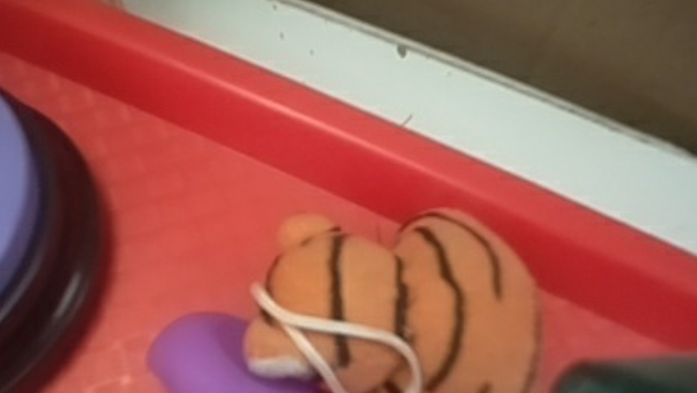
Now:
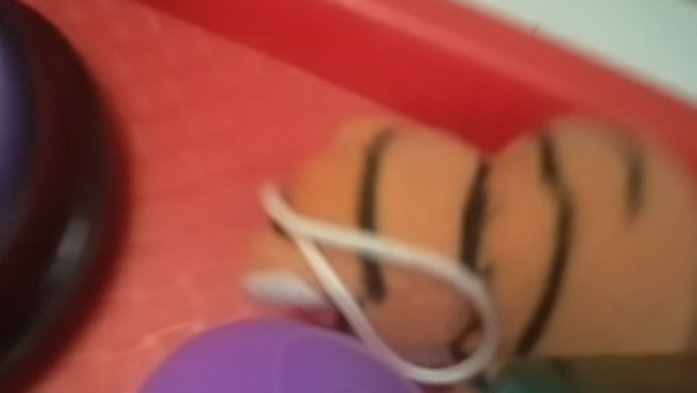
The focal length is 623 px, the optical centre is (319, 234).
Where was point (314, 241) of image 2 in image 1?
moved
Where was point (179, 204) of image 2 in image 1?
[143, 246]
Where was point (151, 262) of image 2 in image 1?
[122, 287]
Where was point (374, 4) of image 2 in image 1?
[283, 106]
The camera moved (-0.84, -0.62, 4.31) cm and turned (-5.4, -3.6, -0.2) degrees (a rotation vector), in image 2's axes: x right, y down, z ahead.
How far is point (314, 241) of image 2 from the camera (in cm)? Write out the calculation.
Match in image 1: it moved, so can't triangulate
Estimated depth ≈ 9.8 cm
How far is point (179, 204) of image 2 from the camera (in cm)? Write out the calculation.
Match in image 1: (143, 246)
Lens distortion: small
With the camera's turn undone = (143, 246) rotated by (5.4, 3.6, 0.2) degrees = (184, 187)
Shift in y = 187 − 204 = -17 px
Pixels from centre = 187 − 234 = -47 px
Depth = (focal length × move down − pixels from centre × move ahead) / shift = (623 × (-0.62) − (-47) × 4.31) / (-17) = (-386.26 − (-202.57)) / (-17) = -183.69 / (-17) = 10.8 cm
